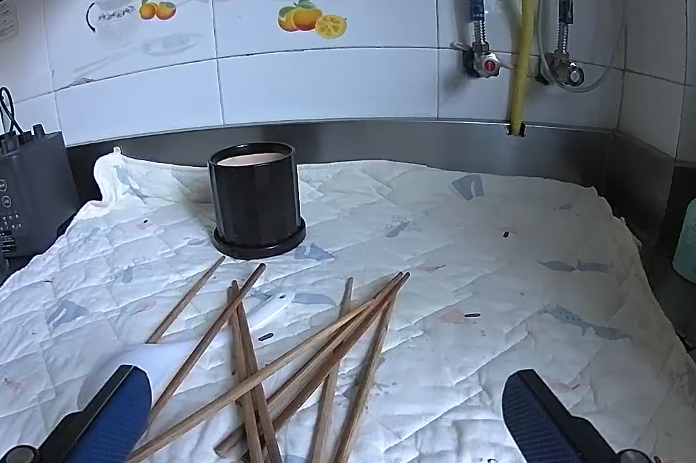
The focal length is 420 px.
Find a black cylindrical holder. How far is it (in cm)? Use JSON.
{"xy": [255, 179], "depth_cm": 42.8}
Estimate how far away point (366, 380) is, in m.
0.286
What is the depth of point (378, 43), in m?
0.543
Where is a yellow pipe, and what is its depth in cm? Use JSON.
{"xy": [527, 32], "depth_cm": 48.4}
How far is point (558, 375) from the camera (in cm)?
27.0
